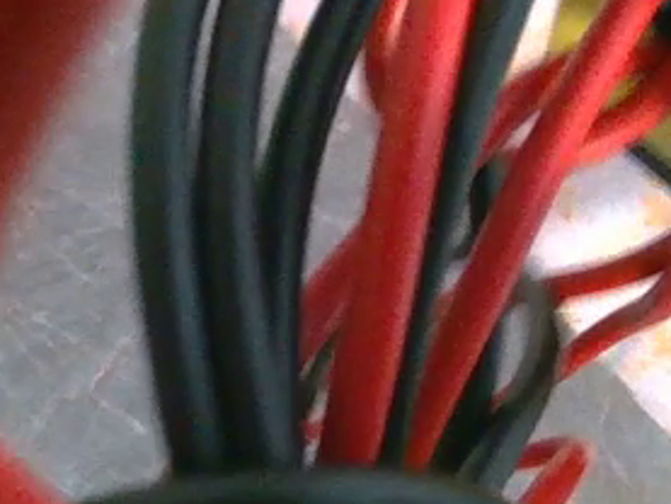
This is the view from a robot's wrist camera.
Query: Would you say the point at (614, 224) is behind the point at (49, 175), depth-wise, from the camera's view? Reply YES or NO.
Result: YES
Query: What's the distance to the point at (660, 202) from the camera position (millimetres)?
Result: about 672 millimetres
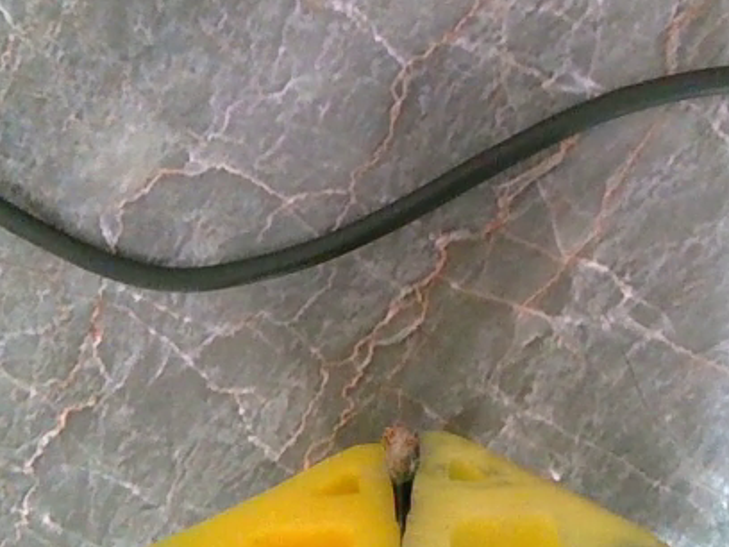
Query: What's the distance to the point at (622, 183) from the camera position (millimetres)?
Result: about 84 millimetres
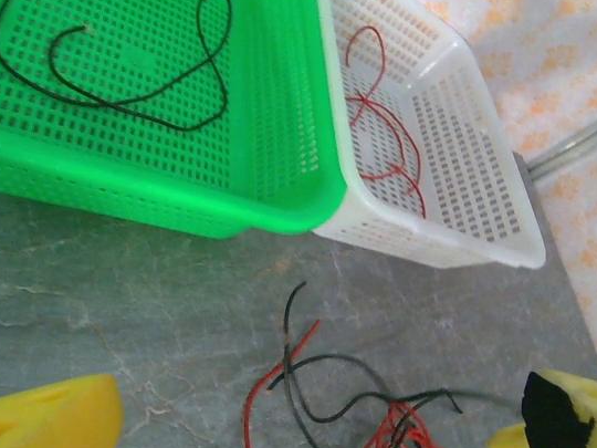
Query: What's the distance to the point at (522, 391) from the camera position (millimetres)?
Result: about 482 millimetres
